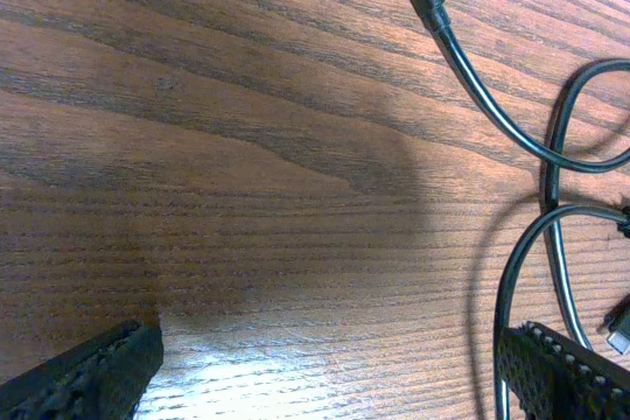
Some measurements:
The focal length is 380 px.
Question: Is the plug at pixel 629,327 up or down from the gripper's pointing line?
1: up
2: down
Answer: 2

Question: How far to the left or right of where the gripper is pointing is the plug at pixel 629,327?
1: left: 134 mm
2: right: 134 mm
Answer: 2

